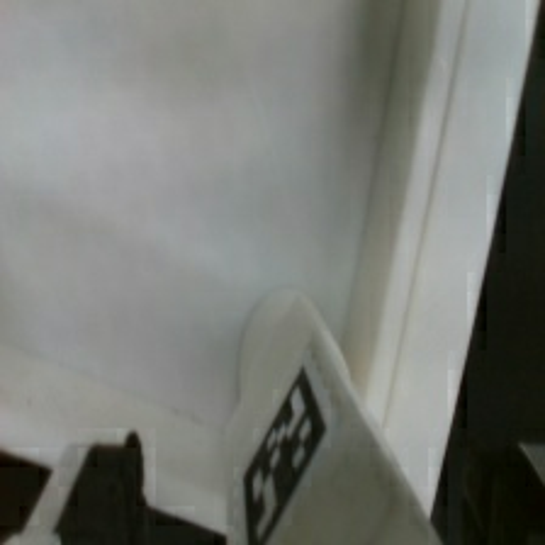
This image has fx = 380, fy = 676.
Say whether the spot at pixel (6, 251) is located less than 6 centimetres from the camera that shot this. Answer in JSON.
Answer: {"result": false}
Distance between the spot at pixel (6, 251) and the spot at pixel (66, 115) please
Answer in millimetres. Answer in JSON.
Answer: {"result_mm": 32}
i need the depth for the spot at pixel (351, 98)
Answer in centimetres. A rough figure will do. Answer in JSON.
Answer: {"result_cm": 13}
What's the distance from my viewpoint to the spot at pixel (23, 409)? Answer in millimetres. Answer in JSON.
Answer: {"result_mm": 107}
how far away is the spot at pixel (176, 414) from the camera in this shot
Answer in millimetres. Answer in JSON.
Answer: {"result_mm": 137}
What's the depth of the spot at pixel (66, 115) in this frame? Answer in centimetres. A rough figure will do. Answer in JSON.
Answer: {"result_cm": 12}
